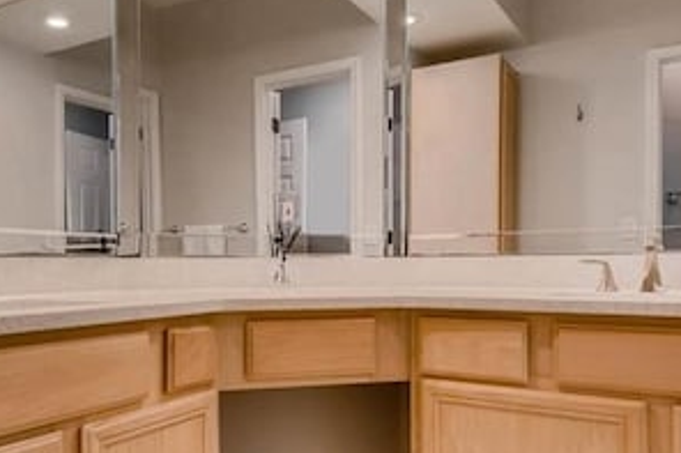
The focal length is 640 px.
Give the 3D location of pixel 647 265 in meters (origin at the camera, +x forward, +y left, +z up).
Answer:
(1.97, -0.85, -0.12)

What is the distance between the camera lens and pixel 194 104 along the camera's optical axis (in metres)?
2.23

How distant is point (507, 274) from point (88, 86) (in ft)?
4.87

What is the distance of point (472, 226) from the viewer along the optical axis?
231 cm

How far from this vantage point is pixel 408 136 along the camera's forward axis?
2.39 metres

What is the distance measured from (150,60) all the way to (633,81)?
1.53 meters

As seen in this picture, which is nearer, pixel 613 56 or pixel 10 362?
pixel 10 362

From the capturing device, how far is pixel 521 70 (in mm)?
2318

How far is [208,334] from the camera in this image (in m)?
1.52

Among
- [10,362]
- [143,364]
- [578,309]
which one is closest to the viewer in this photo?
[10,362]

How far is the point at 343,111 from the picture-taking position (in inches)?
94.3

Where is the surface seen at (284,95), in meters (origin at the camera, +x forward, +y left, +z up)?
(2.37, 0.22, 0.47)

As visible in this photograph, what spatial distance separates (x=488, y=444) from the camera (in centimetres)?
165

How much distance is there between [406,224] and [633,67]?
838 millimetres

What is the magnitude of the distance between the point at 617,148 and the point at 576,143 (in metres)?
0.12

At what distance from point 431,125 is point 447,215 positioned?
0.32 metres

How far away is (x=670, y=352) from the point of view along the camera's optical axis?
1.49 m

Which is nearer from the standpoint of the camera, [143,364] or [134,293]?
[143,364]

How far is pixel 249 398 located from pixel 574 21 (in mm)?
1659

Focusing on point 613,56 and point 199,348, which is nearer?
point 199,348

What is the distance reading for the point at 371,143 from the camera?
239cm

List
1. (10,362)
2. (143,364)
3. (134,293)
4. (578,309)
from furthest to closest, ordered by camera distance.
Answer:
(134,293), (578,309), (143,364), (10,362)

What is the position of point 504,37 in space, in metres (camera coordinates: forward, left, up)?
(2.33, -0.53, 0.63)
